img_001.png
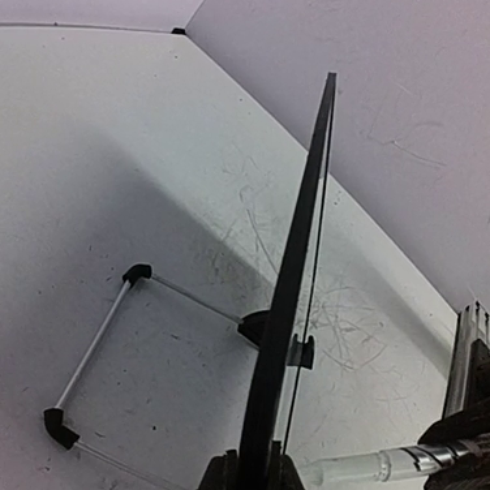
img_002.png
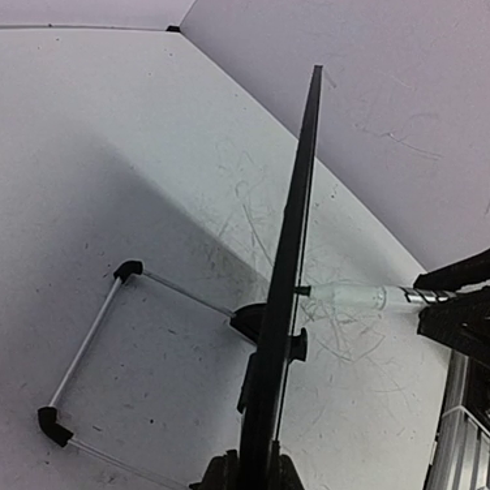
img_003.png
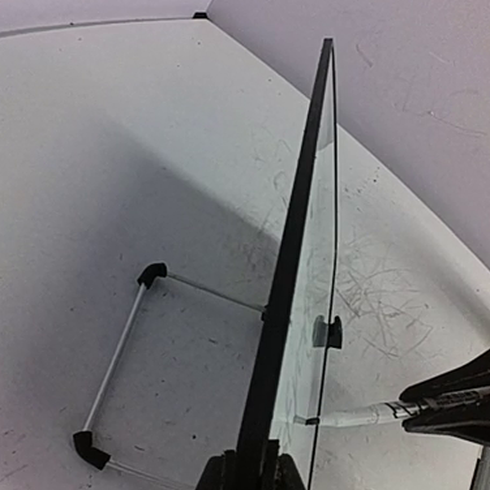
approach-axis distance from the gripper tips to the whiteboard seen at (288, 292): 29 mm
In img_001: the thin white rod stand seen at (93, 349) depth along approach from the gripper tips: 159 mm
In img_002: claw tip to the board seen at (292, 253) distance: 55 mm
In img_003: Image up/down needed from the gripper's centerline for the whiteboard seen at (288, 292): Up
